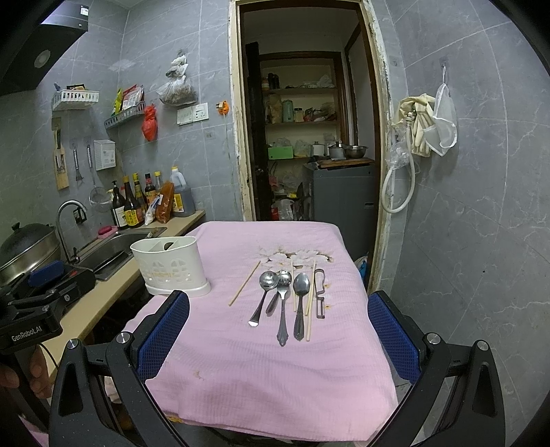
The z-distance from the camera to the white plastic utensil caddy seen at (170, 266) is 41.0 centimetres.
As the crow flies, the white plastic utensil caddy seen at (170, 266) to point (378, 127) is 107.6 centimetres.
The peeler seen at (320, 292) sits 42.3 centimetres from the camera.
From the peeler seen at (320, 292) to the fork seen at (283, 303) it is 8.3 centimetres.
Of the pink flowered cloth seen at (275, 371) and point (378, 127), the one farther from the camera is point (378, 127).
